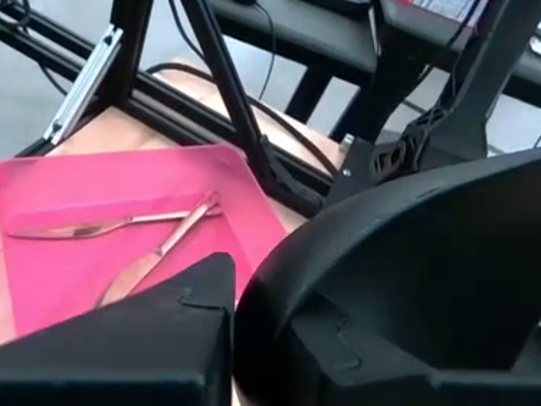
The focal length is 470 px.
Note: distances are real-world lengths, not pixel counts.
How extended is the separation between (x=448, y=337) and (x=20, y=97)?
1964 mm

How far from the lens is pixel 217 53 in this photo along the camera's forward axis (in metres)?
0.50

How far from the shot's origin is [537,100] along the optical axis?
2.747 ft

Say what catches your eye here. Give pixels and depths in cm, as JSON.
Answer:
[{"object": "dark bowl", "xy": [458, 294], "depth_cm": 13.7}]

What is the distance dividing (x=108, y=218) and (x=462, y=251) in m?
0.40

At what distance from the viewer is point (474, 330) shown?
144 millimetres

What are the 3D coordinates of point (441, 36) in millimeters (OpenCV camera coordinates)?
(254, -253, 752)

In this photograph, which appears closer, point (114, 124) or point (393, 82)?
point (114, 124)

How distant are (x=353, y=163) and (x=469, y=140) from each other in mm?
193

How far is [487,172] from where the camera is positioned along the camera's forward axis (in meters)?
0.12

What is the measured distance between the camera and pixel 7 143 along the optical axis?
1.57 meters

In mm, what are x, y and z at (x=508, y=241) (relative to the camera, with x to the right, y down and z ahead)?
(61, 10, 133)

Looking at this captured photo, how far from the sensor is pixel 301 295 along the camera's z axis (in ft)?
0.26

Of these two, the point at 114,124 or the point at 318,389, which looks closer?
the point at 318,389

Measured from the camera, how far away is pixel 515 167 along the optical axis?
0.391ft

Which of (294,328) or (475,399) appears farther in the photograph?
(294,328)

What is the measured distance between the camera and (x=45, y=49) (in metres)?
0.59

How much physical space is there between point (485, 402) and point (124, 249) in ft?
1.46
